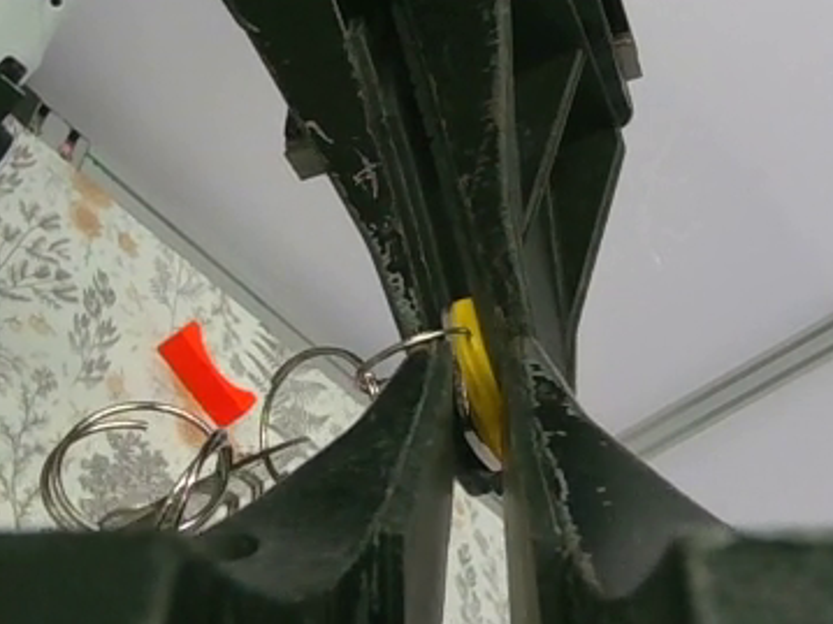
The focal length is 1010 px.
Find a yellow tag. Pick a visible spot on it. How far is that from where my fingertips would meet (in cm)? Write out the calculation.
Where the fingertips would meet: at (475, 360), depth: about 14.9 cm
Yellow tag: at (474, 363), depth: about 15.1 cm
Ahead = object depth - fingertip depth = 15.1 - 14.9 = 0.2 cm
Right of the fingertips: about 0.0 cm
Down from the fingertips: about 0.1 cm
Distance = sqrt(ahead^2 + right^2 + down^2) = sqrt(0.2^2 + 0.0^2 + 0.1^2) = 0.2 cm
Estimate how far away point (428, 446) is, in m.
0.103
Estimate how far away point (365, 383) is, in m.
0.928
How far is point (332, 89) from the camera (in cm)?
16.1
